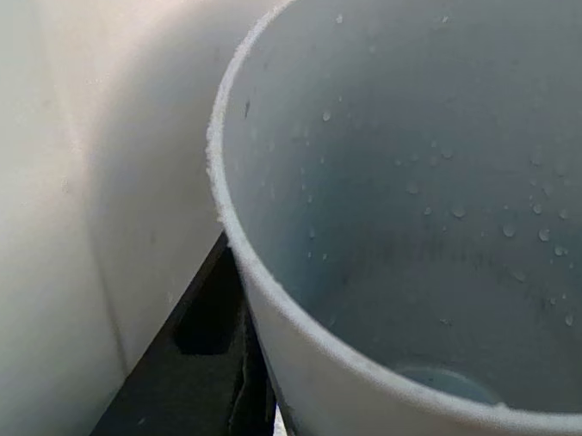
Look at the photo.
Question: the depth at pixel (417, 296)? Round it.
Answer: Approximately 15 cm.

Question: For this image, determine the depth of pixel (389, 238). Round it.
Answer: Approximately 14 cm.

Question: How far is pixel (362, 217) from me, looking through this camera? Round it.
Answer: Approximately 14 cm.

